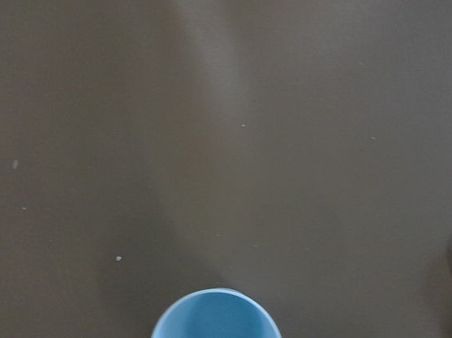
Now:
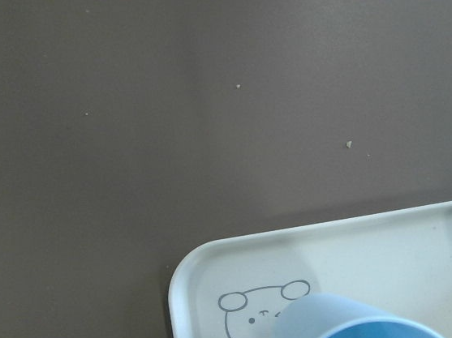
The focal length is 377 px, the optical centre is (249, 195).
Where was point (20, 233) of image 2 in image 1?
[341, 232]
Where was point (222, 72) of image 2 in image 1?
out of view
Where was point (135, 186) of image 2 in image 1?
[418, 189]
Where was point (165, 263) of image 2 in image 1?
[450, 245]
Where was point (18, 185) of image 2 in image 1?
[334, 196]
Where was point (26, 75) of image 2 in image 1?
[328, 116]
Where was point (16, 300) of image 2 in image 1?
[345, 284]
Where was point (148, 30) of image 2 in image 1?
[408, 74]
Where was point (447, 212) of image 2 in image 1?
out of view
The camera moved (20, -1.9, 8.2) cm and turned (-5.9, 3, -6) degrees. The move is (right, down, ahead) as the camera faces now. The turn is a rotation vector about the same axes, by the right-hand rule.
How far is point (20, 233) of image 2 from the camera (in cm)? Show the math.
Same point in image 1: (341, 232)
Lens distortion: small
With the camera's turn undone = (341, 232) rotated by (5.9, -3, 6) degrees = (318, 201)
Disparity in x = 318 - 20 = 298 px
Pixels from centre = 318 - 249 = 69 px
Depth = (focal length × move right - pixels from centre × move ahead) / disparity = (377 × 20 - 69 × 8.2) / 298 = (7540 - 565.8) / 298 = 6974.2 / 298 = 23.4 cm
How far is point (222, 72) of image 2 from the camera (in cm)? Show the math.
Same point in image 1: out of view, so can't triangulate
Depth by eye ≈ 24.7 cm
